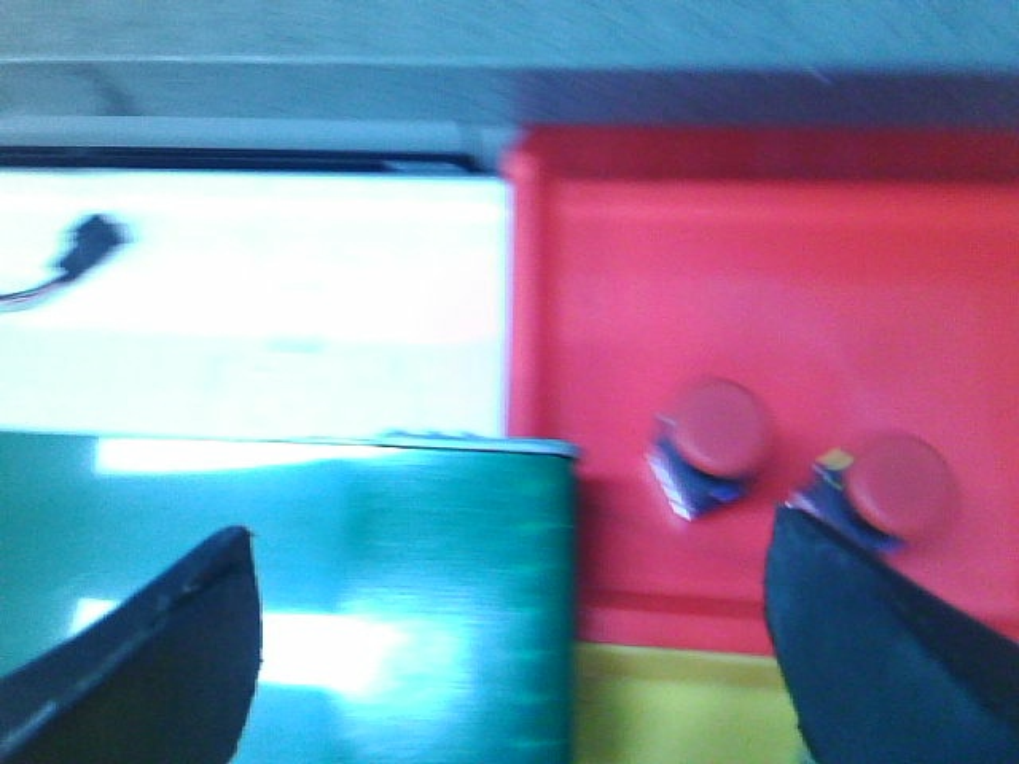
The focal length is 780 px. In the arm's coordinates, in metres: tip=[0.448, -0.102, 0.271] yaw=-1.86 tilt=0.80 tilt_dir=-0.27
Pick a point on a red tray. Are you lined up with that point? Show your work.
Red tray: at (833, 271)
Spot straight below the gripper: (539, 672)
Offset right in the image ≈ 0.154 m
Offset up in the image ≈ 0.190 m
Image right, in the arm's axes = (cos(yaw), sin(yaw)) = (cos(-1.86), sin(-1.86)) = (-0.285, -0.958)
Image up, in the arm's axes = (-sin(yaw), cos(yaw)) = (0.958, -0.285)
Move = offset right * image right + offset up * image up = 0.154 * (-0.285, -0.958) + 0.190 * (0.958, -0.285) = (0.138, -0.202) m
Goal = tip + move = (0.448, -0.102) + (0.138, -0.202) = (0.586, -0.304) m
Distance to move = sqrt(0.138^2 + (-0.202)^2) = 0.245 m
Lined up (within 0.02 m)? 0.245 >= 0.02, so no
